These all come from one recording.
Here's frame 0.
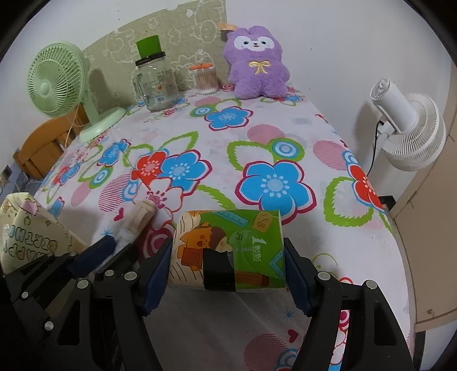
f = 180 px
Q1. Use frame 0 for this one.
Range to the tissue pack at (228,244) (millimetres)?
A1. 100 millimetres

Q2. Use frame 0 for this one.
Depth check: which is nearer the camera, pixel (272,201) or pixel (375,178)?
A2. pixel (272,201)

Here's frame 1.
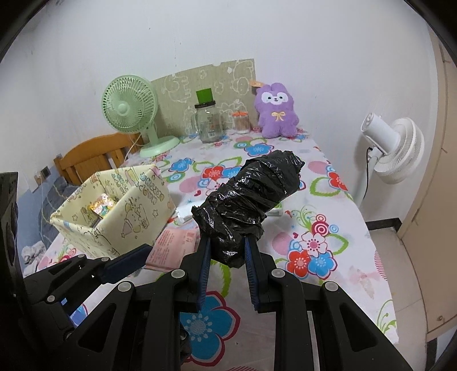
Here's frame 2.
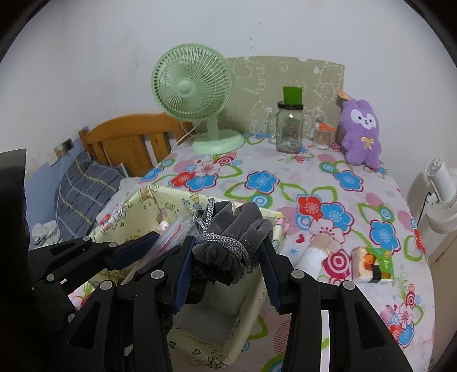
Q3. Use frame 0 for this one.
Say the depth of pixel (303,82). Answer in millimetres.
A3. 408 millimetres

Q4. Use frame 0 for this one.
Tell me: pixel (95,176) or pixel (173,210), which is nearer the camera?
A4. pixel (173,210)

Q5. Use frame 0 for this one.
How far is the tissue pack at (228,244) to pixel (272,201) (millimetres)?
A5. 78 millimetres

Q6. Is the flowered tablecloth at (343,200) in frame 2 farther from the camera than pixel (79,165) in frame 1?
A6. no

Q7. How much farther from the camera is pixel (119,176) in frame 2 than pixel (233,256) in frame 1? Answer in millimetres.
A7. 724 millimetres

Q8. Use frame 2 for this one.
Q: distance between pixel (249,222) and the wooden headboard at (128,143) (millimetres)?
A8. 918 millimetres

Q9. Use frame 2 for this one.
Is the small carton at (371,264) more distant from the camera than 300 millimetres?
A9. no

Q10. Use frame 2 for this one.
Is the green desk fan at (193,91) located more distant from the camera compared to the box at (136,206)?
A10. yes

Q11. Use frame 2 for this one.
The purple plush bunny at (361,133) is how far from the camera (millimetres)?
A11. 360 millimetres

